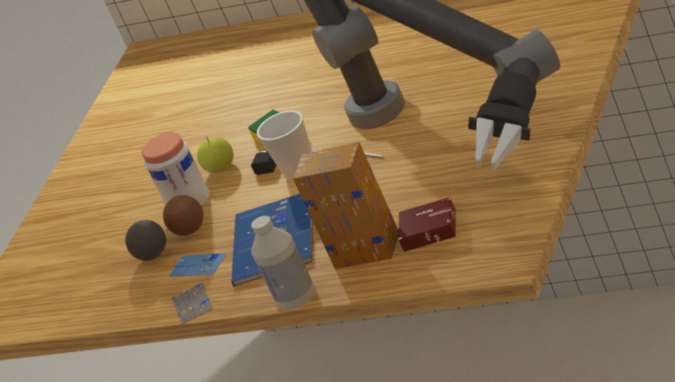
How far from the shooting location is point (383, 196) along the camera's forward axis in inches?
154.04

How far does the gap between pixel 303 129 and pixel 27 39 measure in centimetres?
272.3

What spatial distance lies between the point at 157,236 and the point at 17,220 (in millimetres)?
1905

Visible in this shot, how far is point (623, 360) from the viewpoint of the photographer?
15.393 ft

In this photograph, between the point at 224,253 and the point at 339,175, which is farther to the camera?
the point at 224,253

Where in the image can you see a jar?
[173,168]

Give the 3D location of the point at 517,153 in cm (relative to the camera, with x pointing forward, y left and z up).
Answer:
(401.0, -28.3, 5.8)

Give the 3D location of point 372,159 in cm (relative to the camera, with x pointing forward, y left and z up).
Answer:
(416.0, -5.6, 5.1)

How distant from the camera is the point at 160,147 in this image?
4.192 meters

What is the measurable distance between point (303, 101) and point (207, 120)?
18.7 centimetres

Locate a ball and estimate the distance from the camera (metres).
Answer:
(146, 239), 4.116 metres

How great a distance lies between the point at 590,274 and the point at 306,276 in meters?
1.119

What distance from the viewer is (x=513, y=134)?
389.5 cm

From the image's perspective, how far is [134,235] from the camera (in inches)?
162.27

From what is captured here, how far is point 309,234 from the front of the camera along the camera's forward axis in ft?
13.206

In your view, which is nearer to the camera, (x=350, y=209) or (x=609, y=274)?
(x=350, y=209)

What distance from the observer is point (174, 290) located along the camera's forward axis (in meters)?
4.055

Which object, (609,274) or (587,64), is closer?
(587,64)

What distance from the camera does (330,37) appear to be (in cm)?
415.7
